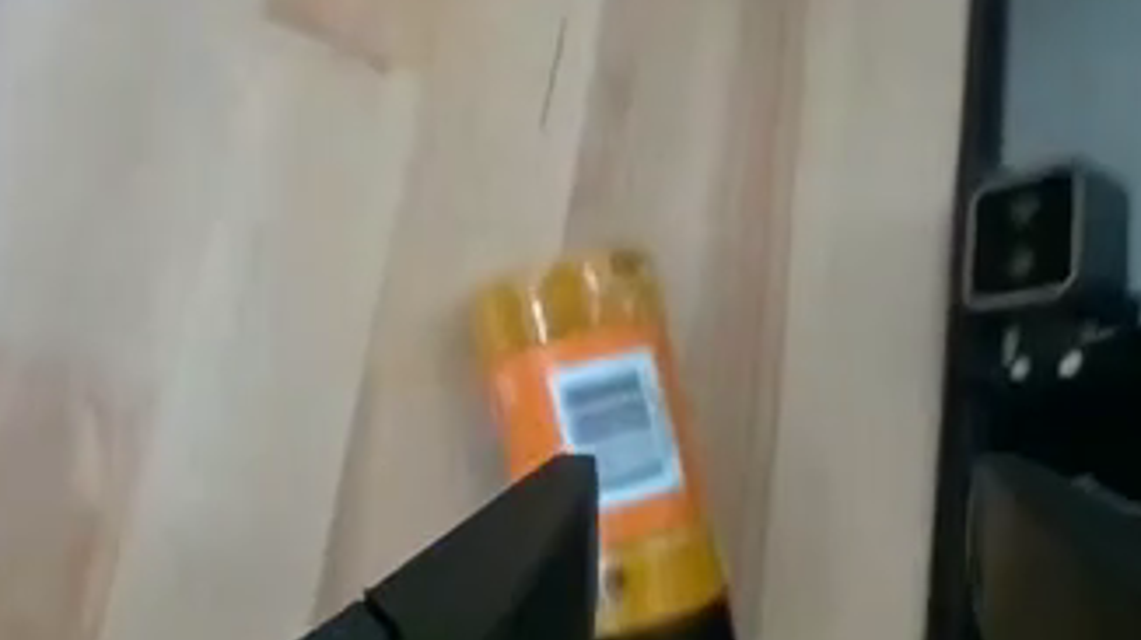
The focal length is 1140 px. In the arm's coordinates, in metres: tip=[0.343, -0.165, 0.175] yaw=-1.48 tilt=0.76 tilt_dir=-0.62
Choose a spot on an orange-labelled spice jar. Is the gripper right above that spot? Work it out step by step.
Orange-labelled spice jar: at (575, 344)
Spot straight below the gripper: (313, 520)
Error right in the picture ~ 0.046 m
Error up in the picture ~ 0.039 m
Picture right, in the arm's axes = (cos(yaw), sin(yaw)) = (cos(-1.48), sin(-1.48)) = (0.091, -0.996)
Picture up, in the arm's axes = (-sin(yaw), cos(yaw)) = (0.996, 0.091)
Move = error right * picture right + error up * picture up = 0.046 * (0.091, -0.996) + 0.039 * (0.996, 0.091) = (0.043, -0.042) m
Target = tip + move = (0.343, -0.165) + (0.043, -0.042) = (0.386, -0.207) m
Distance to move = sqrt(0.043**2 + (-0.042)**2) = 0.060 m
Lined up (within 0.02 m)? 0.060 >= 0.02, so no
